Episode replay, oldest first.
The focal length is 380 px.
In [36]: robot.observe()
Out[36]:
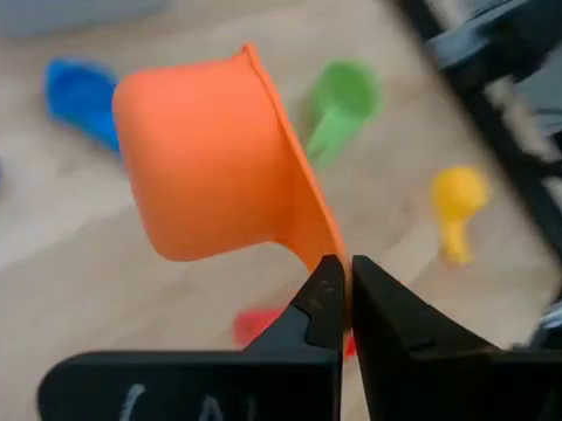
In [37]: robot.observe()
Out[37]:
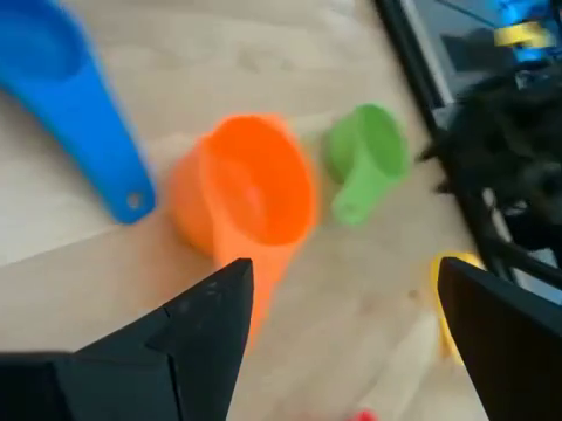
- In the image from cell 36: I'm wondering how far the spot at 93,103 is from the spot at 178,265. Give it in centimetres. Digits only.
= 16.2
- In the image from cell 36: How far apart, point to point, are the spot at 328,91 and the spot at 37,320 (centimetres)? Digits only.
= 34.4
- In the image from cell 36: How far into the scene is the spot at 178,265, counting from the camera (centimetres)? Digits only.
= 34.4
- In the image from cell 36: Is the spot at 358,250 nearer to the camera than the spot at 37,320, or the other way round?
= spot at 37,320
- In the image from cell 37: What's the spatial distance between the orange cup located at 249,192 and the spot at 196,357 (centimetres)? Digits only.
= 20.2
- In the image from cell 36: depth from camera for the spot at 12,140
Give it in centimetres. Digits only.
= 32.1
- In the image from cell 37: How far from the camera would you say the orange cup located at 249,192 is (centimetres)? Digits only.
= 26.8
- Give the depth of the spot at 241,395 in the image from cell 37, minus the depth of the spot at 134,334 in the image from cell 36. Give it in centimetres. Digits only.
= -8.6
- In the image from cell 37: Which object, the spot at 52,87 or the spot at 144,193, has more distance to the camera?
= spot at 144,193
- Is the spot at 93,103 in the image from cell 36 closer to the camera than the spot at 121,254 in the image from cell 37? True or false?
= false
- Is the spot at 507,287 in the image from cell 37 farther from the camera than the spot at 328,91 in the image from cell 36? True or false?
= false
